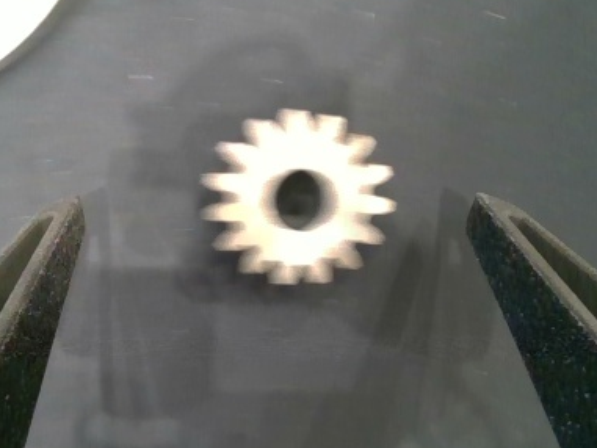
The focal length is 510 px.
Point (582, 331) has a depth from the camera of 9.0 cm.
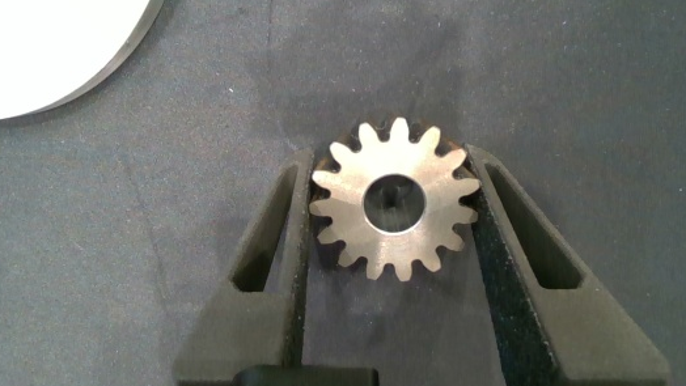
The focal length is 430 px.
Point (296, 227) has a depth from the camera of 8.9 cm.
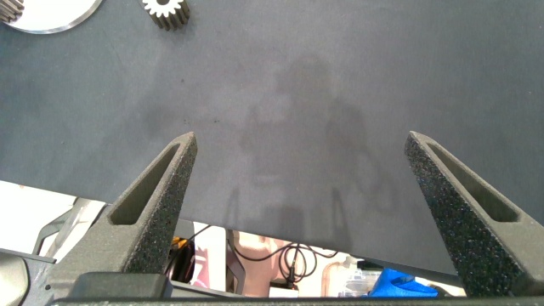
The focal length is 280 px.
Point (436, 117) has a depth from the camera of 29.7 cm.
